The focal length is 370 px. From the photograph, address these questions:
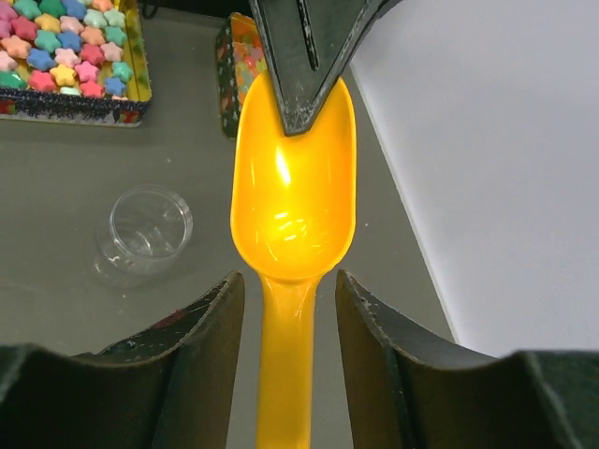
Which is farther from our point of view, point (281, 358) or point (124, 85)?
point (124, 85)

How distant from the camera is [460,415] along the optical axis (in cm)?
4.7

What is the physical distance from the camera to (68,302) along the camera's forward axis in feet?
1.143

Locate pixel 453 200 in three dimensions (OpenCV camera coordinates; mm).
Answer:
(278, -49, 660)

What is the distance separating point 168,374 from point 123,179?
392 mm

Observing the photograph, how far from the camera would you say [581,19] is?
48.3 cm

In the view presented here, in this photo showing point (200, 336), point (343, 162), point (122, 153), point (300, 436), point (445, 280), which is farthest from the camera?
point (445, 280)

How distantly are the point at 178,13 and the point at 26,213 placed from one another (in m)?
0.346

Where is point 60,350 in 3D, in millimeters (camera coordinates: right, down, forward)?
(-221, 113, 335)

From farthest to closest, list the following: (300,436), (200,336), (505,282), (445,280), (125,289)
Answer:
(445,280) → (505,282) → (125,289) → (300,436) → (200,336)

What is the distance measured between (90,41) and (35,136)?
13.0cm

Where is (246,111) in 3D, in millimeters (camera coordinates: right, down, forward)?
(-27, -59, 187)

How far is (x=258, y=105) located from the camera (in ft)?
0.633

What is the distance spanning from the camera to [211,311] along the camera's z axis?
4.08 inches

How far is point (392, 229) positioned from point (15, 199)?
541mm

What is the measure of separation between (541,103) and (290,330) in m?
0.570

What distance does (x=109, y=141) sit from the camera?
1.354ft

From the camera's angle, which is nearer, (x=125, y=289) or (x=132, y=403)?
(x=132, y=403)

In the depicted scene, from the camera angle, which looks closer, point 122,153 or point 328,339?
point 122,153

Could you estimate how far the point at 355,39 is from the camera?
186mm

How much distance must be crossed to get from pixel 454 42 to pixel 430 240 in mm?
349

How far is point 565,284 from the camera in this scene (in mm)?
558

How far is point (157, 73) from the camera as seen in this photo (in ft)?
1.545
